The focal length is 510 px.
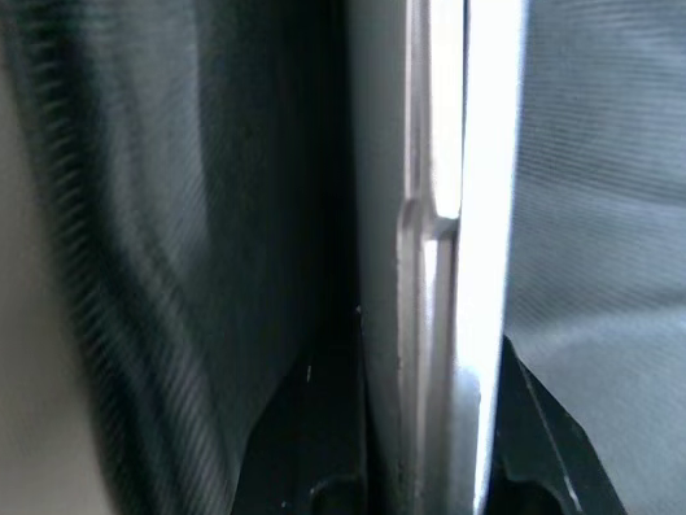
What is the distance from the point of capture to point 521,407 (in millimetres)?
65

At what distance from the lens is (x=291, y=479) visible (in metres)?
0.06

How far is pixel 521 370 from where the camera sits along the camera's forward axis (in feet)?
0.24

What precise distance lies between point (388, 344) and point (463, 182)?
0.066 ft

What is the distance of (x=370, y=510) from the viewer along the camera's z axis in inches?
2.63

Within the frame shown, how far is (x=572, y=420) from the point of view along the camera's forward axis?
66mm

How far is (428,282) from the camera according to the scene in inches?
2.08

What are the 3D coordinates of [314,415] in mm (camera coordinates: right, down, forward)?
(-3, 19, 63)

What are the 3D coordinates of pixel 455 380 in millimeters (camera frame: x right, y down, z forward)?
(12, 13, 53)

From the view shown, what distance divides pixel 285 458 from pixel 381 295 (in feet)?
0.07

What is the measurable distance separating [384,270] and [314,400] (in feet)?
0.06

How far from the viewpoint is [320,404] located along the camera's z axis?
0.211ft

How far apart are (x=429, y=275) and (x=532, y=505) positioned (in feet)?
0.10

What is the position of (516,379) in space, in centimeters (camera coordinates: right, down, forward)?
(2.4, 1.7, 7.0)

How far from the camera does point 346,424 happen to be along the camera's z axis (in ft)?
0.20

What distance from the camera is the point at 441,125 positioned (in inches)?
2.02

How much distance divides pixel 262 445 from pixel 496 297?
33mm
